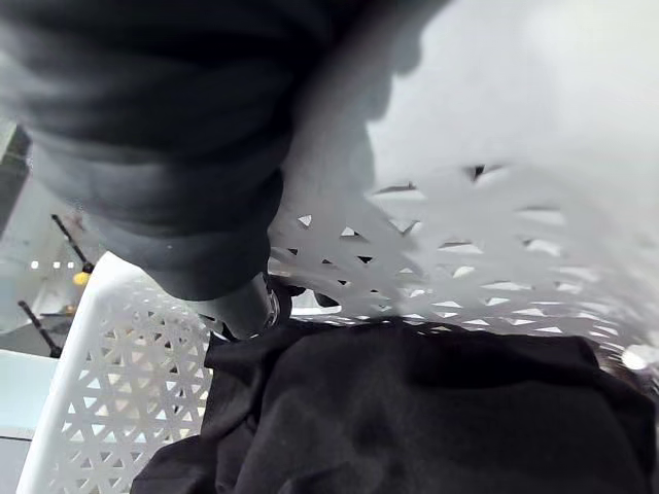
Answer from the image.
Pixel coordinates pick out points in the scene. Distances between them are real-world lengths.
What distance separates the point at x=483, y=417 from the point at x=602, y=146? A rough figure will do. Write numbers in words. Eighty-five millimetres.
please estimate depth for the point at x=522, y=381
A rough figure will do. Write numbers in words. One hundred two millimetres.
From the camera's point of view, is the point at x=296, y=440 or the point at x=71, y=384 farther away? The point at x=71, y=384.
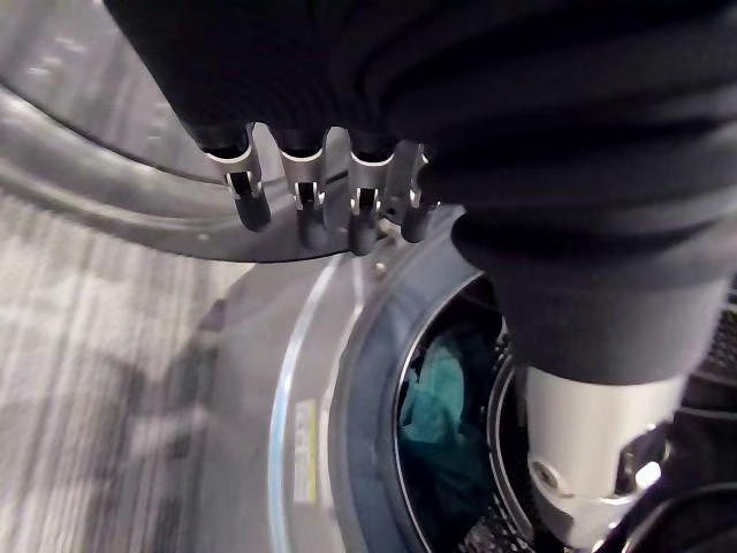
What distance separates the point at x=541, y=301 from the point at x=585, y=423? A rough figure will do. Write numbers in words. Thirty-four millimetres.
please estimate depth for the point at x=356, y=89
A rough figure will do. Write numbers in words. Sixty-six millimetres.
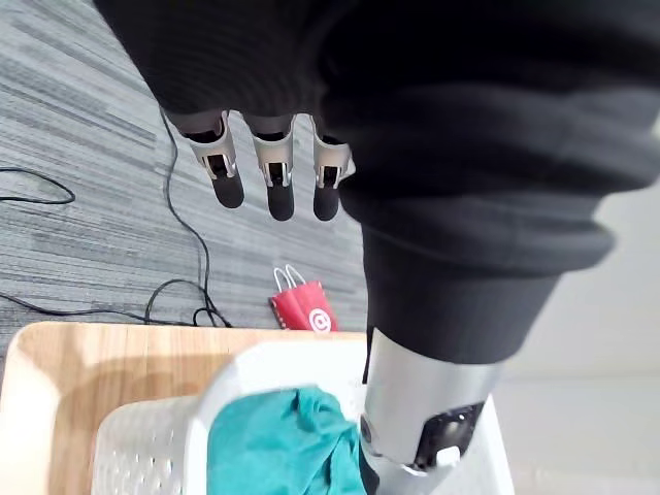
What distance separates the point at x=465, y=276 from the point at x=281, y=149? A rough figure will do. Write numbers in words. One hundred sixteen millimetres.
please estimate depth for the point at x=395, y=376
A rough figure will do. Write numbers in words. Seventy-four millimetres.
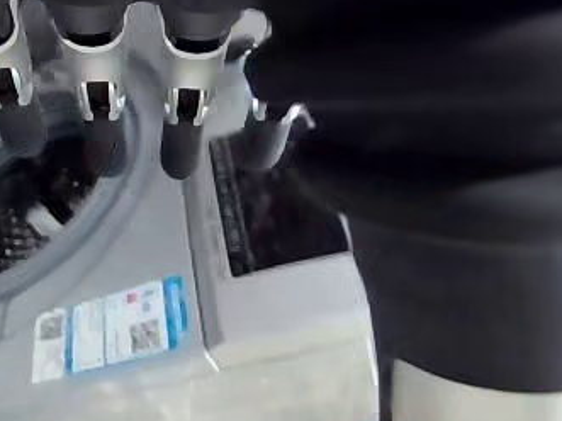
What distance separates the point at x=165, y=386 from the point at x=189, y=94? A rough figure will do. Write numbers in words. Two hundred eighty-three millimetres.
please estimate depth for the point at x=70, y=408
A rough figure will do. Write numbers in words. Three hundred eighty-three millimetres.
